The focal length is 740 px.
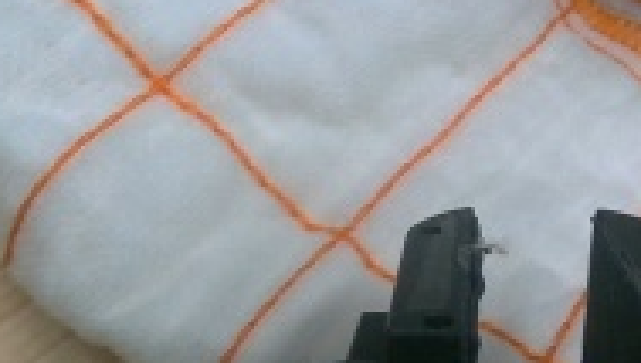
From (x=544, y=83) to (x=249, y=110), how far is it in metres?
0.074

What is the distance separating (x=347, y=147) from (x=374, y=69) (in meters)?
0.018

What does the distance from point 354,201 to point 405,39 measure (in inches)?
1.55

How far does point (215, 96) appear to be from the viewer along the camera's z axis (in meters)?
0.149

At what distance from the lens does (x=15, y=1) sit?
146 mm

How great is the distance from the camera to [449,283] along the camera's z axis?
0.276 feet

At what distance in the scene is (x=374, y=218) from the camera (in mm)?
151

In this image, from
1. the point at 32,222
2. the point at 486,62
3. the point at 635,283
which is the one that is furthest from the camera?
the point at 486,62

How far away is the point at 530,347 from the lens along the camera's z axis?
0.135m

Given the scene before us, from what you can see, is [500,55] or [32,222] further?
[500,55]

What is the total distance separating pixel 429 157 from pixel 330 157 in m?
0.023

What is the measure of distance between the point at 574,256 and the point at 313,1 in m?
0.076

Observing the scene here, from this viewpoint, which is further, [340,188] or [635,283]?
[340,188]

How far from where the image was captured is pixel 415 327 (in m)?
0.076

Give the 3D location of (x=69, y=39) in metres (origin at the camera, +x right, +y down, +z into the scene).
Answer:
(-0.044, -0.025, 0.146)

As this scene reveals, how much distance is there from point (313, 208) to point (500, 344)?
0.045 metres

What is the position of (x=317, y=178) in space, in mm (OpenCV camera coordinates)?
(0, -1, 151)

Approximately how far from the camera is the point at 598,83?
0.586 feet

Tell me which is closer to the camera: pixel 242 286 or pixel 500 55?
pixel 242 286

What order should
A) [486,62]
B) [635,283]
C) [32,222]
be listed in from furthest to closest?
[486,62] > [32,222] > [635,283]

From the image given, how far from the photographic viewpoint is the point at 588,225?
0.155 meters

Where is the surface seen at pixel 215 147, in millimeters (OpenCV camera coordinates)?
(-19, -6, 146)

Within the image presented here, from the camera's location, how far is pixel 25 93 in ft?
0.465
